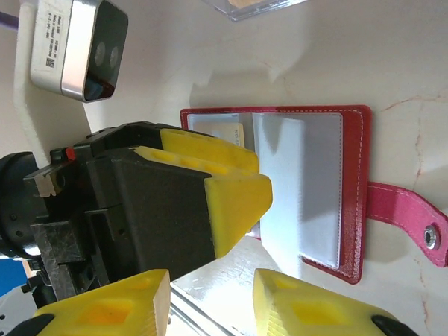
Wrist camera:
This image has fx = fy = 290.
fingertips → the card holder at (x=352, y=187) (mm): 101
